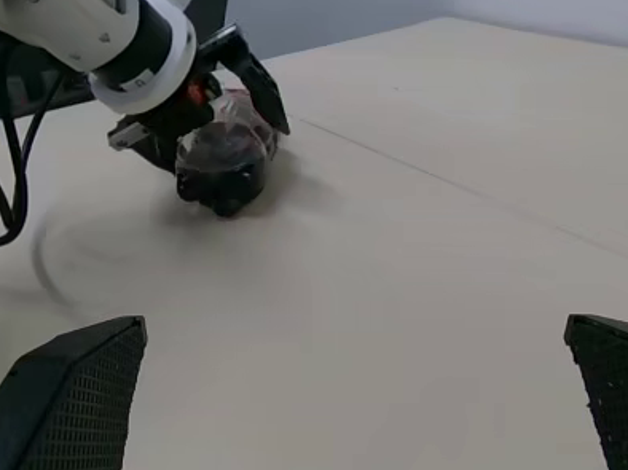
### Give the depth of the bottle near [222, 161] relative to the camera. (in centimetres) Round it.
41

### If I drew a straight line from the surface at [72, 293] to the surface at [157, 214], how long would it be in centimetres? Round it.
10

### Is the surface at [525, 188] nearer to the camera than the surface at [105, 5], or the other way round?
surface at [105, 5]

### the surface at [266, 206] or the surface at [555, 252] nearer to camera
surface at [555, 252]

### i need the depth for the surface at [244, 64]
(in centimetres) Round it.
40

